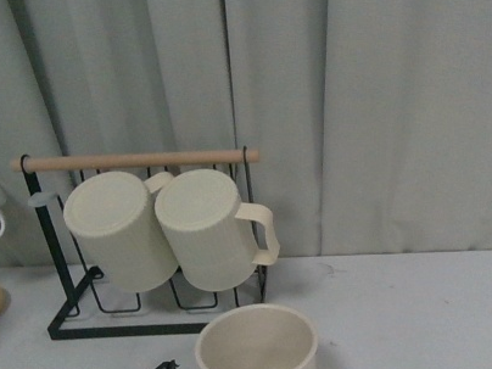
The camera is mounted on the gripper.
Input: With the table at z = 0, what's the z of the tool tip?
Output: ~10.3 in
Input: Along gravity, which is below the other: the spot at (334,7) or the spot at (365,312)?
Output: the spot at (365,312)
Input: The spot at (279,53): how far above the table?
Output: ~10.2 in
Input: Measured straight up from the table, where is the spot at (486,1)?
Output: ~11.8 in
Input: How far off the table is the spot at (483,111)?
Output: ~7.6 in
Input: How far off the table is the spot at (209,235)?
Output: ~5.3 in
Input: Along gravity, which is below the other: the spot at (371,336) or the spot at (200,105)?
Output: the spot at (371,336)
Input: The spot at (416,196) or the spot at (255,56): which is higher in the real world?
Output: the spot at (255,56)
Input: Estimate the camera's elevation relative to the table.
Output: ~13.1 in
